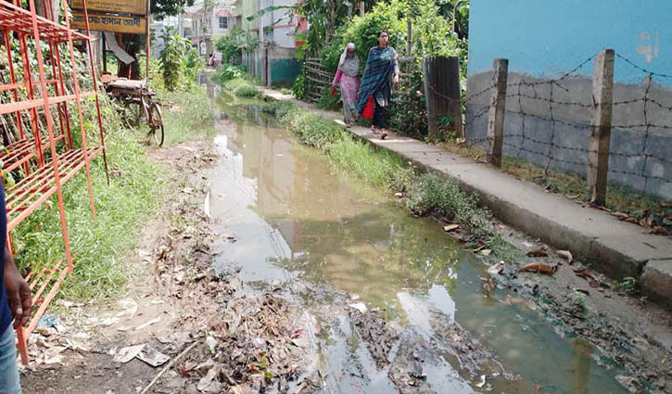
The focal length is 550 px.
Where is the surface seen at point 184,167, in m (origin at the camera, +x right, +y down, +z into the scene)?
(-2.23, -0.44, 8.06)

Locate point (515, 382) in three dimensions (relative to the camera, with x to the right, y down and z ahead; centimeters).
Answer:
(99, 102, 300)

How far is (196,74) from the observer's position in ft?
78.7

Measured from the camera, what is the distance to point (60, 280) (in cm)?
322

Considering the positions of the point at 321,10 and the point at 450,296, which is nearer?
the point at 450,296

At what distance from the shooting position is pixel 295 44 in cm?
3222

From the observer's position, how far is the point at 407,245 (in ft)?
17.2

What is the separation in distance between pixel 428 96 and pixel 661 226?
4.81 metres

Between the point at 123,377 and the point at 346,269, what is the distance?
2.18m

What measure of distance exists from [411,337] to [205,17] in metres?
61.3

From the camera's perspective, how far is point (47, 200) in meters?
3.74

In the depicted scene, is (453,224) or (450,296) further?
(453,224)

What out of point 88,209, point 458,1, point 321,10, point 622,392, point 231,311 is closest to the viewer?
point 622,392

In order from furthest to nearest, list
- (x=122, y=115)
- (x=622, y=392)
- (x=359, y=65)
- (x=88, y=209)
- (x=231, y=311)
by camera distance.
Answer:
(x=359, y=65), (x=122, y=115), (x=88, y=209), (x=231, y=311), (x=622, y=392)

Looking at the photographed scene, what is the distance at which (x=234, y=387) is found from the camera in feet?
9.00

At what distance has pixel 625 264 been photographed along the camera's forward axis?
3930 mm

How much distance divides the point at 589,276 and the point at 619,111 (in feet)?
8.23

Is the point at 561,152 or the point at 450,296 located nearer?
the point at 450,296

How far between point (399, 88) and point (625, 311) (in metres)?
7.24

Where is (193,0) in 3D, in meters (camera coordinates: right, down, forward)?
(-5.89, -8.10, 22.48)

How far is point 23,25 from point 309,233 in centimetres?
310

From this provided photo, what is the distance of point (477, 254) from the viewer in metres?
4.93

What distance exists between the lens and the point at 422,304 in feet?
13.1
